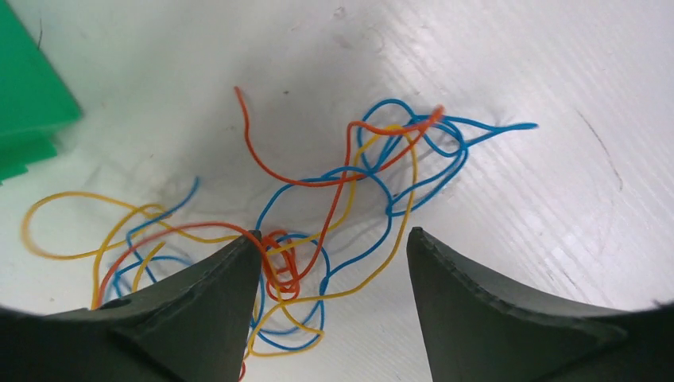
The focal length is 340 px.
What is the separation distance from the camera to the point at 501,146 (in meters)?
0.165

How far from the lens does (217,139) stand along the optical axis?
16.9 cm

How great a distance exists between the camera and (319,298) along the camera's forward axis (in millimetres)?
199

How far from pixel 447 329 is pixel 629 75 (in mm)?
146

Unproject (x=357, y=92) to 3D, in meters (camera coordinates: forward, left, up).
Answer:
(0.159, -0.009, 0.047)

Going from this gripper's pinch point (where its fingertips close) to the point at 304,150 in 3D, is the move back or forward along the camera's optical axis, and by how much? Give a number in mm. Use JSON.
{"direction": "forward", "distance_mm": 19}

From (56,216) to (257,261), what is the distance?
0.132 metres

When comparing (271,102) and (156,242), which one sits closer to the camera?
(271,102)

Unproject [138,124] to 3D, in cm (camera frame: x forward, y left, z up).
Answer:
(16.8, 9.8, 3.4)

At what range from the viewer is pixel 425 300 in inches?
4.69

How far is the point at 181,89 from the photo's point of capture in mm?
161

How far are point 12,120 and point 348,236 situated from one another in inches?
5.91

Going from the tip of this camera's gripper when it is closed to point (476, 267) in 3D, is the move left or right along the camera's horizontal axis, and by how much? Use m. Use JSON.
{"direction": "right", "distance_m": 0.041}

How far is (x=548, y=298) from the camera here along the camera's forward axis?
0.248 ft

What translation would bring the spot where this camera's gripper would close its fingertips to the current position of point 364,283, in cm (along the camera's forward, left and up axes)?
(4.5, -1.6, -3.3)

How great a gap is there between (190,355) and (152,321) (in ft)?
0.066

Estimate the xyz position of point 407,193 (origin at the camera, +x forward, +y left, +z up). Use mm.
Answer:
(175, -35, 0)

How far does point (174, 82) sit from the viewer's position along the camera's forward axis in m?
0.160

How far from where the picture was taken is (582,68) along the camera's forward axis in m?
0.151

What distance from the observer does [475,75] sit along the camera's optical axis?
0.154 m

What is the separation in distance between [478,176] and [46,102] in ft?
0.656

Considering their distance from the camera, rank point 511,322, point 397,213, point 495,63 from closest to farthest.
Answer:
point 511,322, point 495,63, point 397,213

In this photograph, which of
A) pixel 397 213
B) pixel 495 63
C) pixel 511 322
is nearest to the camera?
pixel 511 322

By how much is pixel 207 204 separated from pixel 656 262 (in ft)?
0.799

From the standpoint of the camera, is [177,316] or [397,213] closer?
[177,316]

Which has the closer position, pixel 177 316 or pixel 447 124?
pixel 177 316

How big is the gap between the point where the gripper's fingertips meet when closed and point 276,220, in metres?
0.045
